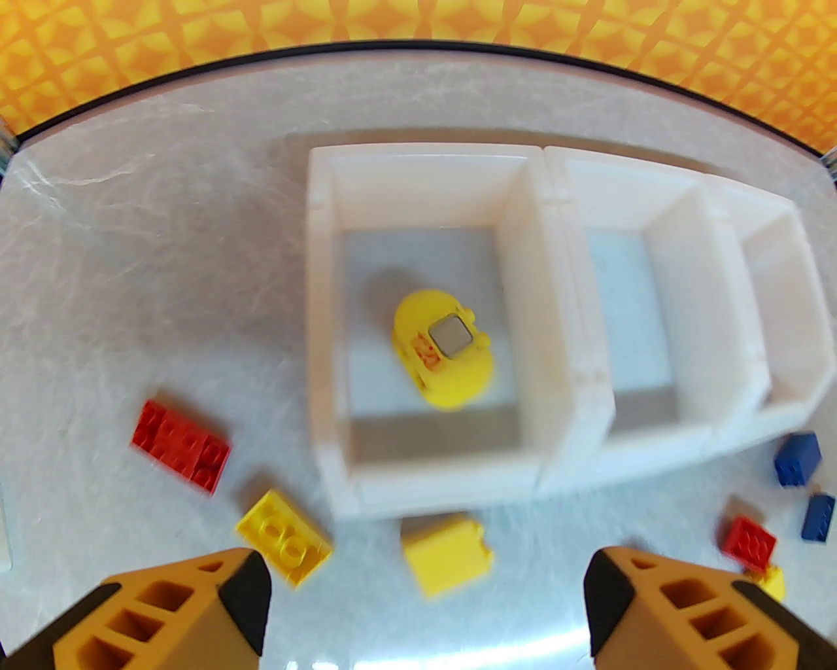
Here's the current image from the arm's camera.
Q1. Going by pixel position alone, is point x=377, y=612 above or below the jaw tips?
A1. below

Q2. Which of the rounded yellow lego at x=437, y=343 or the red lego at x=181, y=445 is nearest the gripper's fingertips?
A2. the rounded yellow lego

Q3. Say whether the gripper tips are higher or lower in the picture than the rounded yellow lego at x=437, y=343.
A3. lower

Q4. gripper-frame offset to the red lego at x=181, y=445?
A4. left: 124 mm, then down: 66 mm, then forward: 117 mm

